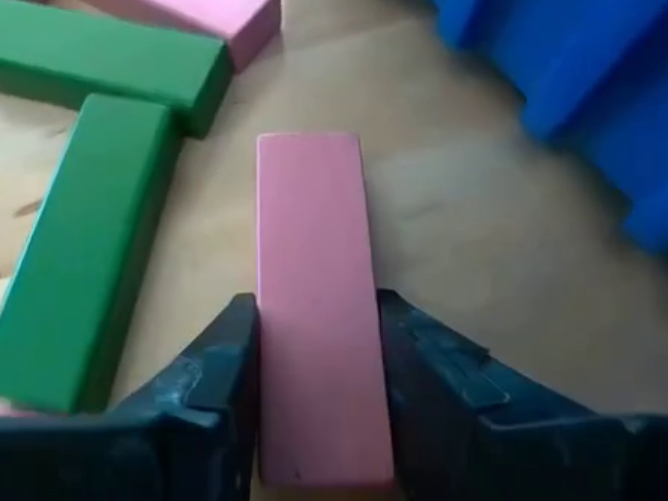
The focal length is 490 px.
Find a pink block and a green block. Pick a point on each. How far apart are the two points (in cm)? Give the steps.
Pink block: pixel (326, 435), depth ≈ 8.8 cm
Green block: pixel (56, 341), depth ≈ 9.3 cm
Offset in the image plane ≈ 5.4 cm
Depth offset = 9.3 − 8.8 = 0.5 cm
Straight-line distance = √(offset in the image plane² + depth offset²) = √(5.4² + 0.5²) = 5.4 cm
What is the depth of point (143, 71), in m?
0.116
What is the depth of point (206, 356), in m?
0.075
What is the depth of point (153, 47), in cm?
11.9
